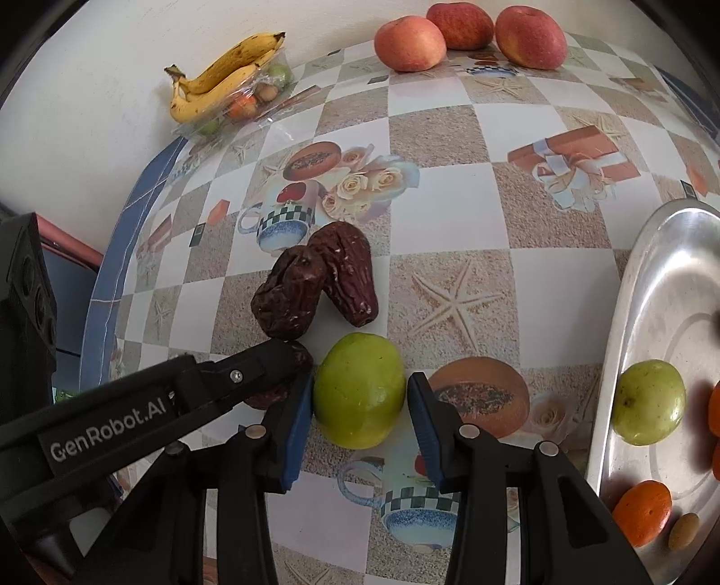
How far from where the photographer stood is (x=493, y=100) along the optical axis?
14.3cm

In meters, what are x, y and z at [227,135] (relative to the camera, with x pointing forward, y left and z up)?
(0.283, 0.173, 0.230)

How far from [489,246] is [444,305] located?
39 millimetres

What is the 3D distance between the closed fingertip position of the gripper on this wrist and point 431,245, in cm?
8.0

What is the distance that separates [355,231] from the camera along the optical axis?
133 mm

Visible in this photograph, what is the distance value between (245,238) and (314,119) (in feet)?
0.424

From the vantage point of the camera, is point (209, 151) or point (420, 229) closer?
point (420, 229)

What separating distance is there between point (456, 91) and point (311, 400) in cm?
23.6

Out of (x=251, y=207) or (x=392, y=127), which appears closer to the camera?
(x=392, y=127)

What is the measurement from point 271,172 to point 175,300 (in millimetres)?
144

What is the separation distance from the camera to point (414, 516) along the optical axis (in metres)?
0.101

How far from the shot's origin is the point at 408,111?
16.7cm

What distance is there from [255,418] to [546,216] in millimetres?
201

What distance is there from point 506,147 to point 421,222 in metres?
0.079

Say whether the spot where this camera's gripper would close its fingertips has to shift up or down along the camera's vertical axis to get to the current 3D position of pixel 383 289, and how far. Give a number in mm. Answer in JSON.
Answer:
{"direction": "up", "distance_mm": 47}

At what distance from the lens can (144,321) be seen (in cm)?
23.2

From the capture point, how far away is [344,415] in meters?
0.097

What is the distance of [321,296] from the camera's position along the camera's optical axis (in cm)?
15.2

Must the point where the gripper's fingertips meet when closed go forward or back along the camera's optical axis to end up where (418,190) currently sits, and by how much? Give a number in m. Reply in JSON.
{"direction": "forward", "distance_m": 0.020}

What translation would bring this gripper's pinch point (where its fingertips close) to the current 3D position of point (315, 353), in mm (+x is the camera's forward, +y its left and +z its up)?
(16, 24, 13)

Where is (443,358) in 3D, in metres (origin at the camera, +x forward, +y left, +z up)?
(0.121, -0.039, -0.023)

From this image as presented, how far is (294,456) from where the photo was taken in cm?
7.4

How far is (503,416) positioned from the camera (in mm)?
103

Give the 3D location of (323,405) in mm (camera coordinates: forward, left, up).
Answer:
(102, 14, -37)

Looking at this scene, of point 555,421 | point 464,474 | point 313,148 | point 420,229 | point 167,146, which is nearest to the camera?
point 464,474

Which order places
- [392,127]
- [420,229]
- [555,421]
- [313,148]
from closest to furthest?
[555,421] → [420,229] → [392,127] → [313,148]
